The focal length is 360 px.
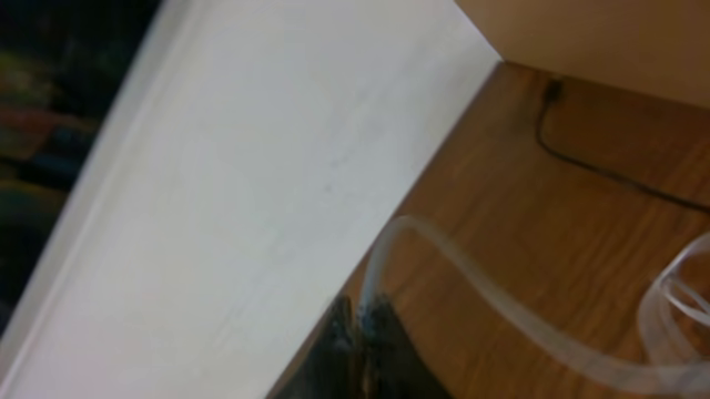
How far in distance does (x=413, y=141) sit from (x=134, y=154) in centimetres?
35.0

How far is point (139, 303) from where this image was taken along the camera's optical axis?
44.4 centimetres

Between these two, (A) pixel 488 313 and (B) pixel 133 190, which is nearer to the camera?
(B) pixel 133 190

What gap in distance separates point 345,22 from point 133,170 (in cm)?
27.7

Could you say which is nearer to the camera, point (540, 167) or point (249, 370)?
point (540, 167)

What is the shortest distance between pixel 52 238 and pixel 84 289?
68 mm

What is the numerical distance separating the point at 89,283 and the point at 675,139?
0.629 metres

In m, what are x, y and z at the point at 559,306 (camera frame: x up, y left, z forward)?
(-0.110, -0.210, 0.361)

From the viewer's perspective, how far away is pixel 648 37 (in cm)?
29.3

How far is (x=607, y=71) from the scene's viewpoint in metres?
0.372

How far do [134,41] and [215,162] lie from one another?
14.7 cm

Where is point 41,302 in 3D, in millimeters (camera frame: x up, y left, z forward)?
(-118, 352, 404)

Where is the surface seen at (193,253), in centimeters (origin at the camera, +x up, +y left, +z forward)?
(-6.9, 19.7, 44.6)

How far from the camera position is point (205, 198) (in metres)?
0.421

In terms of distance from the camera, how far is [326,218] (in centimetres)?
51.6

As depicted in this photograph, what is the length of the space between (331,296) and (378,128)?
29.0 centimetres

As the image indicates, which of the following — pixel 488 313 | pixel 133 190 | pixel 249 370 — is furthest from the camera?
pixel 249 370

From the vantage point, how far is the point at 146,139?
1.200 feet

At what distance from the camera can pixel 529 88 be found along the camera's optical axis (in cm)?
46.7

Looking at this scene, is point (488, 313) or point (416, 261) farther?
point (416, 261)

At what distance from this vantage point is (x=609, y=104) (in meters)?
0.390

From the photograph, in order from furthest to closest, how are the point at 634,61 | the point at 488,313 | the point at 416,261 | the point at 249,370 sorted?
the point at 249,370 > the point at 416,261 > the point at 488,313 > the point at 634,61

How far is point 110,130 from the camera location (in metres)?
0.363
